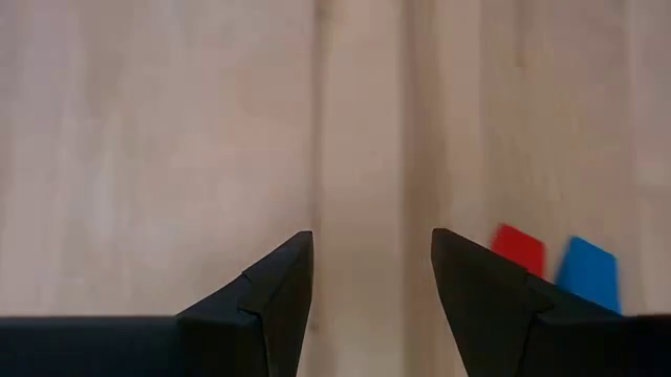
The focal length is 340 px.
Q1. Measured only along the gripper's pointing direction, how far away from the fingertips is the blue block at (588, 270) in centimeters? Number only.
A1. 5.8

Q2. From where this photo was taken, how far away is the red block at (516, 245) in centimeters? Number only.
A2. 18.0

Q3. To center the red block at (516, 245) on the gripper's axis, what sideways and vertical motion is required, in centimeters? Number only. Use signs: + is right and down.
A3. 8.5, 3.3

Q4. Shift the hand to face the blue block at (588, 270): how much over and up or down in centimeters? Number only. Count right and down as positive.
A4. 12.3, 4.5

